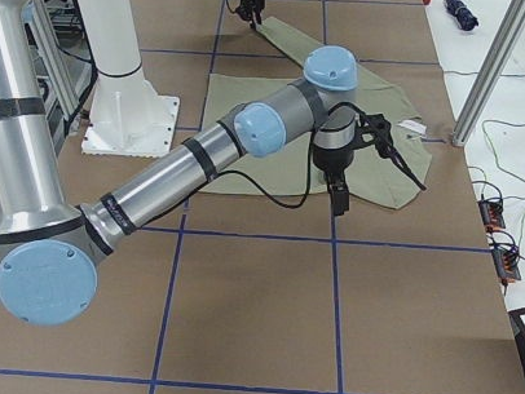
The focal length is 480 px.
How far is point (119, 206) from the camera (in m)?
0.760
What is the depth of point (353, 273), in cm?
118.0
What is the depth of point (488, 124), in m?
1.651
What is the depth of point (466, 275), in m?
1.175
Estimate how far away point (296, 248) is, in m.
1.221
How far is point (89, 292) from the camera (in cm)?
61.8
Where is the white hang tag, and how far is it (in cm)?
(407, 124), 149.2 cm
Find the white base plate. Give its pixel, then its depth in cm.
(128, 118), 138.1 cm
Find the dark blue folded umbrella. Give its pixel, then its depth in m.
(464, 14), 1.994 m
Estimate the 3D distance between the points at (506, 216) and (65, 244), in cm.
129.1
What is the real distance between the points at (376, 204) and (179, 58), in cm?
90.1
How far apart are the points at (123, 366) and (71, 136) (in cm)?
77.0
